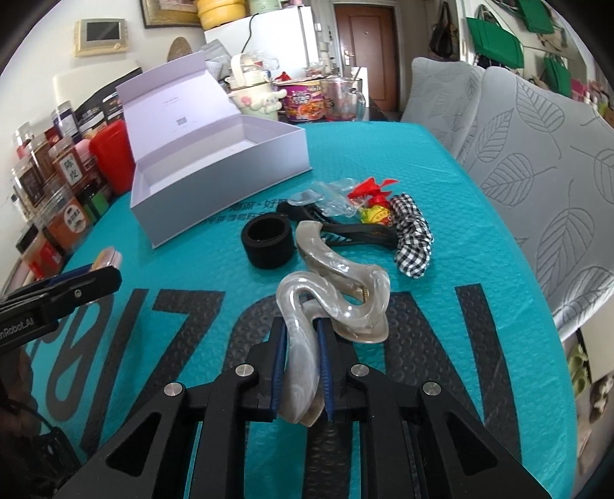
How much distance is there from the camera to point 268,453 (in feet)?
0.317

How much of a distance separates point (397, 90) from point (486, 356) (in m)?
4.047

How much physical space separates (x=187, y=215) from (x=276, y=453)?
0.235 metres

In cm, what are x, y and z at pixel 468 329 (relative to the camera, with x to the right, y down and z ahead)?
(11.2, 4.5, 12.5)

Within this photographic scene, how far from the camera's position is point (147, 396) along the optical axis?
0.397 ft

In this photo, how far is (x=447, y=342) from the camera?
124mm

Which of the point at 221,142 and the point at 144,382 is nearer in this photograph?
the point at 144,382

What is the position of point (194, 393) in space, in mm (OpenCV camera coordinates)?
(-36, 44, 65)

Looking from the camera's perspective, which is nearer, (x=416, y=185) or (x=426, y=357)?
(x=426, y=357)

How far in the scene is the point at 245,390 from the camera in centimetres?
6.9

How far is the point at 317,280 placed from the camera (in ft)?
0.418

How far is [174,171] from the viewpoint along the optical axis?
373 mm

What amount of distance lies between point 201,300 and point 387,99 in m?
4.072

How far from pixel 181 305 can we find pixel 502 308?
0.249 metres

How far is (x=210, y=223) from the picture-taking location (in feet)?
0.794

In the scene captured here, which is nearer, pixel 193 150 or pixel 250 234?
pixel 250 234

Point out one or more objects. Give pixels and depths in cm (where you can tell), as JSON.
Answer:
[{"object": "checkered scrunchie", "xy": [413, 234], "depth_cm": 15.3}, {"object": "black ring", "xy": [269, 242]}, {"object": "clear clip", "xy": [326, 198]}, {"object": "glass mug", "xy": [344, 98]}, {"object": "noodle cup", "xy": [305, 100], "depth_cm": 45.5}]

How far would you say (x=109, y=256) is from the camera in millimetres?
138
